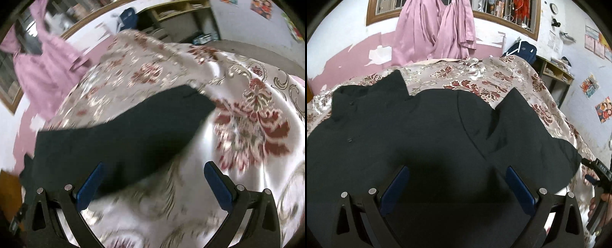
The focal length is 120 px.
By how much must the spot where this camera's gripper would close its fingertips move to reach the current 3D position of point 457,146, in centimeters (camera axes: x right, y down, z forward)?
(0.0, -1.7, 2.2)

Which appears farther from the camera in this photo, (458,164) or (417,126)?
(417,126)

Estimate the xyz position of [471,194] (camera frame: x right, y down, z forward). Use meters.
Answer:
(0.015, 0.066, 0.113)

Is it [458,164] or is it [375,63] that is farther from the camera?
[375,63]

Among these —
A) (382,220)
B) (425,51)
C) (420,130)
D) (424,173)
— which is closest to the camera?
(382,220)

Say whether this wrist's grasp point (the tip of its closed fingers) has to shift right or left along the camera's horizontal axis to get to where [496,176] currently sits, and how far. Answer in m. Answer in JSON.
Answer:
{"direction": "right", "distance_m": 0.047}

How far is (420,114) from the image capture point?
0.636 feet

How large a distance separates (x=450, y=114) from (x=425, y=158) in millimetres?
87

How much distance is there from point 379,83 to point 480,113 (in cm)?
23.9

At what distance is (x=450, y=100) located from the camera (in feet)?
0.726

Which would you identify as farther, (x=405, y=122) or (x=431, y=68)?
(x=431, y=68)

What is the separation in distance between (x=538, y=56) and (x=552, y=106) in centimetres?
59.9

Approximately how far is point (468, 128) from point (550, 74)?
1.300 meters

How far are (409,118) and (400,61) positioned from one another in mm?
831

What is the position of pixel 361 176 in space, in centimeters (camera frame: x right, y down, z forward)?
(-12.9, 5.8, 11.0)

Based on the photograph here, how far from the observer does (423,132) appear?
167 millimetres

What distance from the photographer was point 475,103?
21.2 cm

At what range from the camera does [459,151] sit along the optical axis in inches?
5.80

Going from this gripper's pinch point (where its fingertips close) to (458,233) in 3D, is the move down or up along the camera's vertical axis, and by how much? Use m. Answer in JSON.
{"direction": "down", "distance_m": 0.062}

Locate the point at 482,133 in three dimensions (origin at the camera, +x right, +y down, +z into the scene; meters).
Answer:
(0.036, 0.000, 0.169)

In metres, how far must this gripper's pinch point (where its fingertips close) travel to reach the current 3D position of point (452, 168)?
0.009

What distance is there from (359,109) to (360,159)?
0.450 ft

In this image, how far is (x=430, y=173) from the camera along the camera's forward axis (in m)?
0.129

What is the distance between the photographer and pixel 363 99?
0.206 meters

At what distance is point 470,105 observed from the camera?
0.209 metres

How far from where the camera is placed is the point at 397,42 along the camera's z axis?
1.975 feet

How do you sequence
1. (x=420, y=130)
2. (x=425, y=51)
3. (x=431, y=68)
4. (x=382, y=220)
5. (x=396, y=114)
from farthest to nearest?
(x=425, y=51) > (x=431, y=68) > (x=396, y=114) > (x=420, y=130) > (x=382, y=220)
